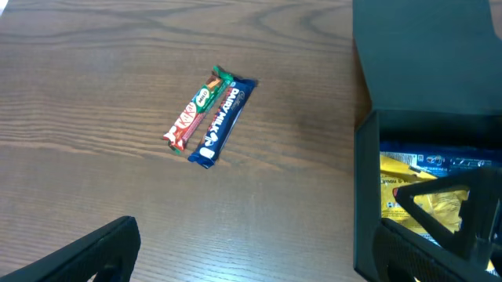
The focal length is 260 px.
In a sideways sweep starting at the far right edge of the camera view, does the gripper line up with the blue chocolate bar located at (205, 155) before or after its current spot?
After
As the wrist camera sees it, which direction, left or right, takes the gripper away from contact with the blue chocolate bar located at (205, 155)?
Right
